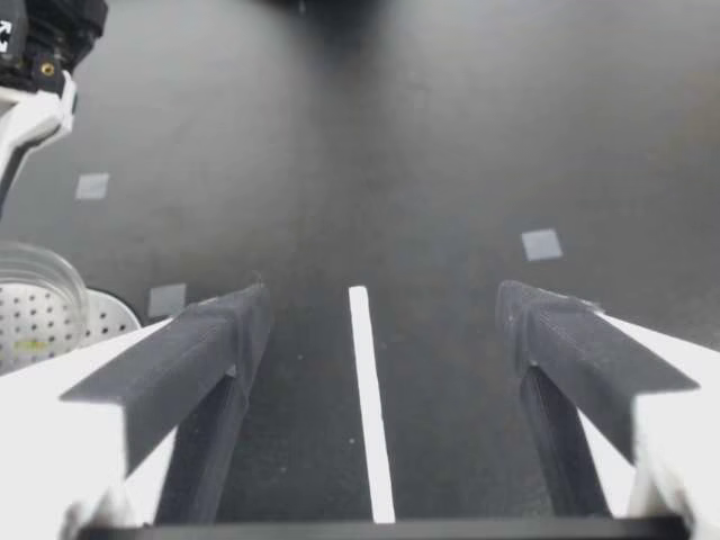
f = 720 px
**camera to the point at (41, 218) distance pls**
The point at (41, 218) sits about 42.6 cm away.

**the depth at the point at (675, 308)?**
36.7 cm from the camera.

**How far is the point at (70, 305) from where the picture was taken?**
36.9 cm or so.

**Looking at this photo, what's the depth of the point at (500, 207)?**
40.8 cm from the camera.

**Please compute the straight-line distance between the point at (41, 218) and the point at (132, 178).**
Looks like 5.8 cm.

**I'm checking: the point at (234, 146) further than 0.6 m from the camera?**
Nope

